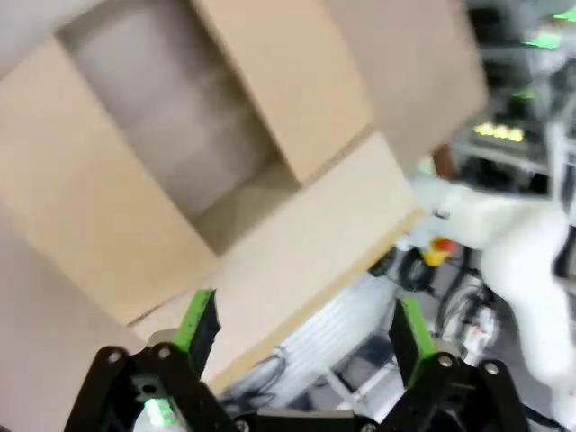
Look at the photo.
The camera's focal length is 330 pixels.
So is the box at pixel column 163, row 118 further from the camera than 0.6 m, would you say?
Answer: no
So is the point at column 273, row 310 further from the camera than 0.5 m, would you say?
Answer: no
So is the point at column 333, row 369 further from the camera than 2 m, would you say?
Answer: no
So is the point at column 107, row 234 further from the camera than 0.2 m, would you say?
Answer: yes
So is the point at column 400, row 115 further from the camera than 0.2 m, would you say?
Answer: yes
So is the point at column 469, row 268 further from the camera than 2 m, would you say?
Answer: no
